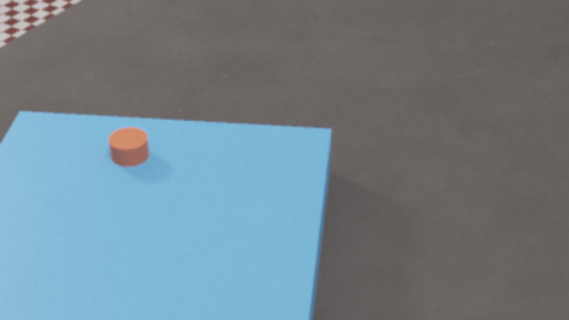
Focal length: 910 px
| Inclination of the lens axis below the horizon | 36 degrees |
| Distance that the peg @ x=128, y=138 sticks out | 1.3 cm |
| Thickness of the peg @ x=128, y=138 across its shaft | 2.5 cm |
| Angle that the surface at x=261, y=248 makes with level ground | 0 degrees |
